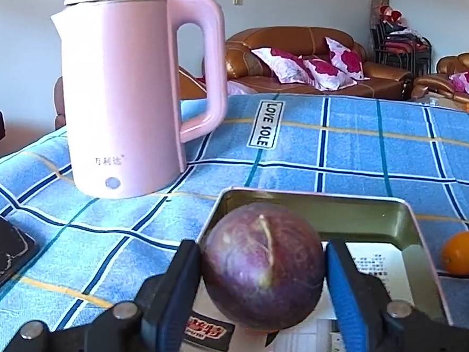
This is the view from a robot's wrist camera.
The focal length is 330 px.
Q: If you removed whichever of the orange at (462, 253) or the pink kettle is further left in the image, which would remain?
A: the orange
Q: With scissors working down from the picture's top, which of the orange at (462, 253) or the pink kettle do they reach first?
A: the pink kettle
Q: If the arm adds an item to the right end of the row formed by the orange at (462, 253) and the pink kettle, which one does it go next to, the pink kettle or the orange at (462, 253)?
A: the orange
